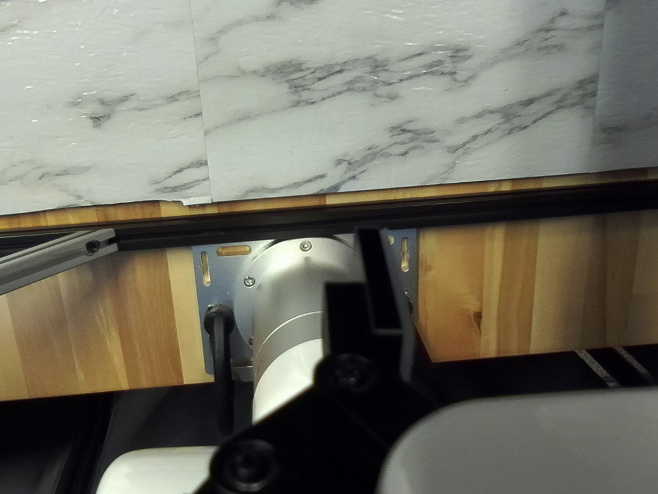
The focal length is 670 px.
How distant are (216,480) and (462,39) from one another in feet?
1.54

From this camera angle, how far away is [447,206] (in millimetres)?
551

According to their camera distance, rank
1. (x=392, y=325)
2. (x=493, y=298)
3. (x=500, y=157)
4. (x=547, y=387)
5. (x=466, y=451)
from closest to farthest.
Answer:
(x=466, y=451) → (x=392, y=325) → (x=500, y=157) → (x=493, y=298) → (x=547, y=387)

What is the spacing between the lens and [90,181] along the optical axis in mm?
510

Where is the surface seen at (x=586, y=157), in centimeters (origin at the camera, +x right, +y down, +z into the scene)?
(20.7, -7.3, 55.3)

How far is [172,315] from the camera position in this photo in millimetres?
568

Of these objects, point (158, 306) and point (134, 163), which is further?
point (158, 306)

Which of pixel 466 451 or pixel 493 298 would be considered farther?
pixel 493 298

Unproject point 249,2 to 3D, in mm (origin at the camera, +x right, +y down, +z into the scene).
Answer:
(-58, -176, 478)

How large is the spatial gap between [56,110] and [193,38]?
11.6cm

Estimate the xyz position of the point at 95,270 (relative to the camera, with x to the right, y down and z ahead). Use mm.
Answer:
(-194, 20, 545)

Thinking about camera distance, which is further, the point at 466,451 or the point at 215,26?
the point at 215,26

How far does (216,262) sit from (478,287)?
0.23 meters

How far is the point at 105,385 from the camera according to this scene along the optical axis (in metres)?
0.58

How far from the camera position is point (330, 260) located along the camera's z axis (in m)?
0.50

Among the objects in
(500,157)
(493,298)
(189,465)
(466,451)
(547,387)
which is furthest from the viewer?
(547,387)

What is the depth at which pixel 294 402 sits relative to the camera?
10.8cm

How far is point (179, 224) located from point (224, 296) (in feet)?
0.24

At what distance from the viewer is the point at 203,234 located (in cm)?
53.0

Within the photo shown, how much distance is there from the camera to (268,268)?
0.54m

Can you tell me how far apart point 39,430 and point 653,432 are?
3.553ft

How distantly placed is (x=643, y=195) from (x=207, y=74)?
0.36 m

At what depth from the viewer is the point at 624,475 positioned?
2.83 inches
